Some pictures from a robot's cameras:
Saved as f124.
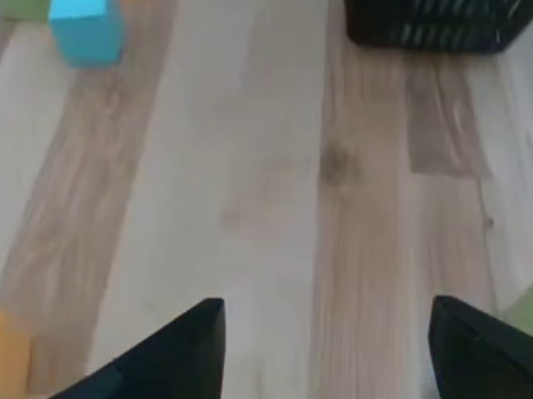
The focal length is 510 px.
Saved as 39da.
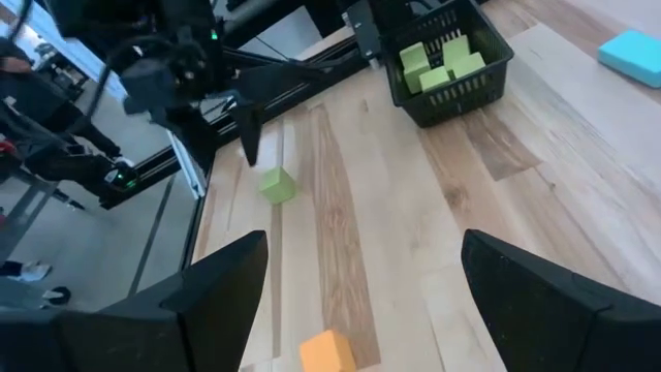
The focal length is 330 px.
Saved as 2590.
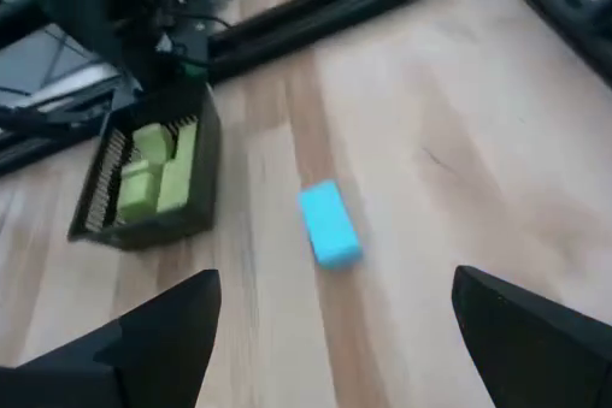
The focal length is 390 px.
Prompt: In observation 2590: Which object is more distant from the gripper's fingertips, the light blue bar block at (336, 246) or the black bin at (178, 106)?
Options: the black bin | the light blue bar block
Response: the black bin

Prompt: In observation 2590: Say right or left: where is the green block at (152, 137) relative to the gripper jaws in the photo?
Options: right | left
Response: left

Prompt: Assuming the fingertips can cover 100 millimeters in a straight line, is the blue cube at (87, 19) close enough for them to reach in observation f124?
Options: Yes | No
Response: No

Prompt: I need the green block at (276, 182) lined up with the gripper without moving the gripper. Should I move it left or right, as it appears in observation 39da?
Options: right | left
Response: right

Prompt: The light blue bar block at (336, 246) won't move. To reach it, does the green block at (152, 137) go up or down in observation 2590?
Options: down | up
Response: down

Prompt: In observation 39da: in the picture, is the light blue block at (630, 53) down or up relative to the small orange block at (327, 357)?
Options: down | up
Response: up

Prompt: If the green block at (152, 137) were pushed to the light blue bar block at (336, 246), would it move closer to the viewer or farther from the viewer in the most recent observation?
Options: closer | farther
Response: closer

